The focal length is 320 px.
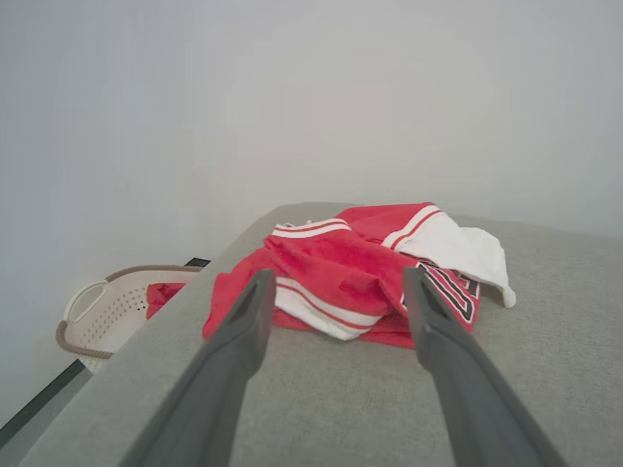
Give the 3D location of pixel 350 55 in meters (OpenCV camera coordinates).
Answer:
(0.066, -0.311, 0.543)

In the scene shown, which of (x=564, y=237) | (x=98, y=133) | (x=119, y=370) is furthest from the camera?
(x=98, y=133)

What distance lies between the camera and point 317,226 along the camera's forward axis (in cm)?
30.0

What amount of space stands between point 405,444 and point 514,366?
0.341ft

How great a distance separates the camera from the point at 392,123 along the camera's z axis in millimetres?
578

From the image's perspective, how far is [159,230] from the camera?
2.872 ft

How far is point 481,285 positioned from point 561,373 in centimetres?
10.1

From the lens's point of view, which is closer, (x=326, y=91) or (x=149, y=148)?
(x=326, y=91)

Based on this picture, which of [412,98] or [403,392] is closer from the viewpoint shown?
[403,392]

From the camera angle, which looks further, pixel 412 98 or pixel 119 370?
pixel 412 98

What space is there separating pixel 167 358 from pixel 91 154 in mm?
597

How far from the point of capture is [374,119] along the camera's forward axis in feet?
1.917

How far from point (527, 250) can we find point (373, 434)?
0.920 ft

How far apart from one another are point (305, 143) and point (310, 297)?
0.467m

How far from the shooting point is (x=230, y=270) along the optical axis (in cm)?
37.9

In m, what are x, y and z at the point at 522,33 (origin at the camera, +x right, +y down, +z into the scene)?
(0.323, -0.310, 0.447)

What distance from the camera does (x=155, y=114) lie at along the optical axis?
0.733m

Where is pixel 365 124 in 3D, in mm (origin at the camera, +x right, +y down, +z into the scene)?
(102, -206, 595)

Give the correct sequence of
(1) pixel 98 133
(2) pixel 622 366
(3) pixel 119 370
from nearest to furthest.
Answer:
(2) pixel 622 366 < (3) pixel 119 370 < (1) pixel 98 133

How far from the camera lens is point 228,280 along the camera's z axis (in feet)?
0.990

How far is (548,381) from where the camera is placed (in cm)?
21.7

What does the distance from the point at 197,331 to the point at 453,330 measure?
0.272 metres

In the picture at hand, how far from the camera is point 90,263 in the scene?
0.754 m
